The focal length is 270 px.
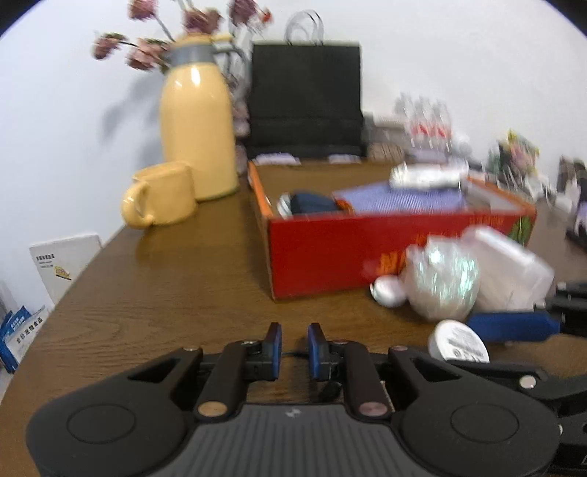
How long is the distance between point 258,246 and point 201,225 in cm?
11.3

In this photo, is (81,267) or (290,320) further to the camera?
(81,267)

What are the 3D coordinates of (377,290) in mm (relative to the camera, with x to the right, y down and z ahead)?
(67, 21, 211)

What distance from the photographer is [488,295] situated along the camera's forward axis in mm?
170

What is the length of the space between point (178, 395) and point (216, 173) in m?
0.442

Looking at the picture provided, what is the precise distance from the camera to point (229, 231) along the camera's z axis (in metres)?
0.341

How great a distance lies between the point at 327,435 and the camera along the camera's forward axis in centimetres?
4.9

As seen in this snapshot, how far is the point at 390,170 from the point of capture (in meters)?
0.408

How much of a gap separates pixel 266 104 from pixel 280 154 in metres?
0.124

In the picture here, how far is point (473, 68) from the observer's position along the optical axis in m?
0.557

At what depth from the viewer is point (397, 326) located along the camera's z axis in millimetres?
193

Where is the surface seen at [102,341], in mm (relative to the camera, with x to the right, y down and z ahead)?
(-157, 63, 177)

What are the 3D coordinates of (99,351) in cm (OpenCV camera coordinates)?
(-15.4, 6.8, 16.7)

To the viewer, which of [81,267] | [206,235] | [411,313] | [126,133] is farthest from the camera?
[81,267]

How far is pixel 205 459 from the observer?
4.1cm

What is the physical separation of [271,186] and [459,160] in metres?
0.646

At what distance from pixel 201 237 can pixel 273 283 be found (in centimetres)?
16.4

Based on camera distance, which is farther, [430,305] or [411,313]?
[411,313]

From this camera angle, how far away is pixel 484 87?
58.9cm

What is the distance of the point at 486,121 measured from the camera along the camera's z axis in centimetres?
65.4

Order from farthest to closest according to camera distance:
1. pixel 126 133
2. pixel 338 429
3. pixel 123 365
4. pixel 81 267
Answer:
pixel 81 267
pixel 126 133
pixel 123 365
pixel 338 429

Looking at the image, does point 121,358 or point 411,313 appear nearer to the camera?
point 121,358

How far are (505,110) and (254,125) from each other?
2.856ft
